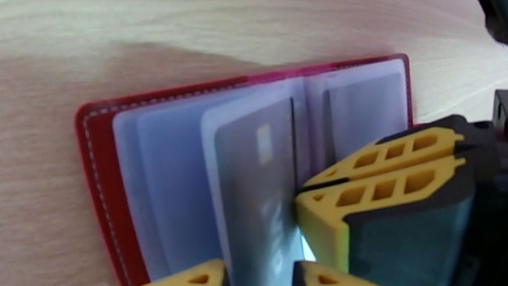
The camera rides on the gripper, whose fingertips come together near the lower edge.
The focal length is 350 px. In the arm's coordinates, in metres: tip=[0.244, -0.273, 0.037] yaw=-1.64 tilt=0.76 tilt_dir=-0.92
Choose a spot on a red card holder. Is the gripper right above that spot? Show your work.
Red card holder: at (100, 176)
Going straight down, the gripper lands at: (246, 260)
Error right in the picture ≈ -0.039 m
Error up in the picture ≈ 0.028 m
Picture right, in the arm's axes = (cos(yaw), sin(yaw)) = (cos(-1.64), sin(-1.64)) = (-0.069, -0.998)
Picture up, in the arm's axes = (-sin(yaw), cos(yaw)) = (0.998, -0.069)
Move = error right × picture right + error up × picture up = -0.039 × (-0.069, -0.998) + 0.028 × (0.998, -0.069) = (0.031, 0.037) m
New position = tip + move = (0.244, -0.273) + (0.031, 0.037) = (0.275, -0.236) m
Length of the move = √(0.031² + 0.037²) = 0.048 m
Lined up (within 0.02 m)? 0.048 ≥ 0.02, so no
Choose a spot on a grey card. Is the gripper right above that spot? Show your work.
Grey card: at (255, 208)
Going straight down, the gripper lands at: (246, 260)
Error right in the picture ≈ 0.006 m
Error up in the picture ≈ 0.015 m
Picture right, in the arm's axes = (cos(yaw), sin(yaw)) = (cos(-1.64), sin(-1.64)) = (-0.069, -0.998)
Picture up, in the arm's axes = (-sin(yaw), cos(yaw)) = (0.998, -0.069)
Move = error right × picture right + error up × picture up = 0.006 × (-0.069, -0.998) + 0.015 × (0.998, -0.069) = (0.015, -0.007) m
New position = tip + move = (0.244, -0.273) + (0.015, -0.007) = (0.259, -0.280) m
Length of the move = √(0.015² + (-0.007)²) = 0.017 m
Lined up (within 0.02 m)? 0.017 < 0.02, so yes
